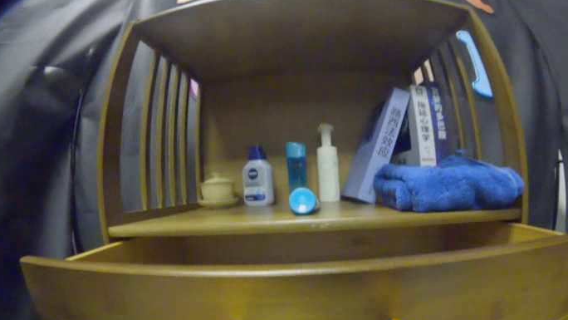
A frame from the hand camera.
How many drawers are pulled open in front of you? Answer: One drawer is pulled open.
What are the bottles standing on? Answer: They are standing on a wooden shelf.
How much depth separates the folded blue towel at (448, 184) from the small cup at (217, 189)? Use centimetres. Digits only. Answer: 27.7
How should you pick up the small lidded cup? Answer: Grip it gently around the body and keep it upright so the lid doesn't slide off.
